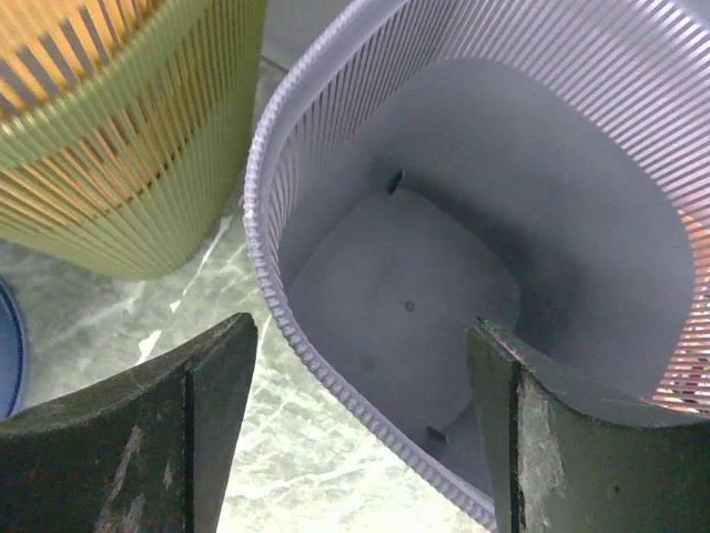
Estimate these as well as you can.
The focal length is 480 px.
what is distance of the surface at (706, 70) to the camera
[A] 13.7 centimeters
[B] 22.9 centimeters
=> B
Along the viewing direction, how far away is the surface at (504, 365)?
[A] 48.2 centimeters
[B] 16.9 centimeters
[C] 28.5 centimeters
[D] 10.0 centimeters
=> D
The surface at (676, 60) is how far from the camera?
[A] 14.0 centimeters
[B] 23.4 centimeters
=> B
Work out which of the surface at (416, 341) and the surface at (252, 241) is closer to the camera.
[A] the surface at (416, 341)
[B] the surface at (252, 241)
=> B
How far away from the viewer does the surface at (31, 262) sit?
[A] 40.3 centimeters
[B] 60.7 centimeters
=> A
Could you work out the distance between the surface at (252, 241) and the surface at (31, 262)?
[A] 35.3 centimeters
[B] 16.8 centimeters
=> A
